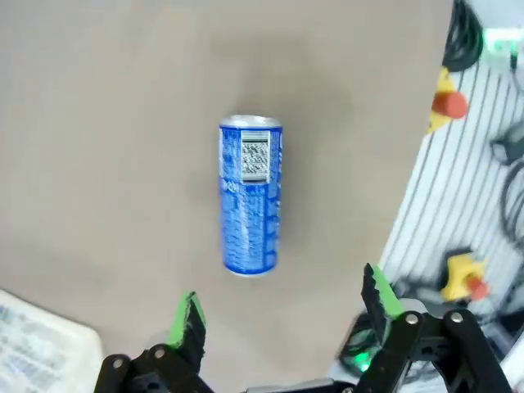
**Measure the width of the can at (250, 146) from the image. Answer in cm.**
Around 4.8 cm

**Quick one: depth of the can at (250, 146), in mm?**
Around 219 mm

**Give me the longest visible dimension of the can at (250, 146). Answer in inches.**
Around 5.4 in

